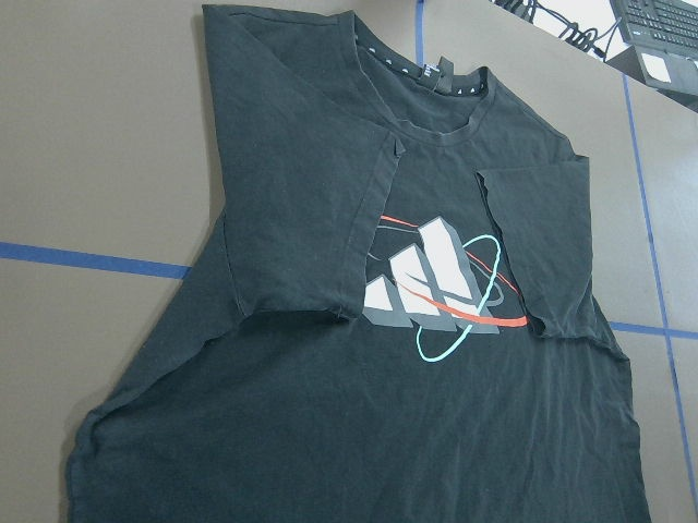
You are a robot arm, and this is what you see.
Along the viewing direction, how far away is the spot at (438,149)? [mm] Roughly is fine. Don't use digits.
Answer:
five hundred twenty-one millimetres
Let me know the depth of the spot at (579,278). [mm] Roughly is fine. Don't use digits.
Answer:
five hundred seventy-two millimetres
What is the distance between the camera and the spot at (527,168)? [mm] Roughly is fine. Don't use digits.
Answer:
five hundred eighty-nine millimetres
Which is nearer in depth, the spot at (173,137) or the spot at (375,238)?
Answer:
the spot at (173,137)
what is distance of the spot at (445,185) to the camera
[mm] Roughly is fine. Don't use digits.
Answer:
five hundred sixteen millimetres
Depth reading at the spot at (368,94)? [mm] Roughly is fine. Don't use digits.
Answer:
four hundred eighty-six millimetres
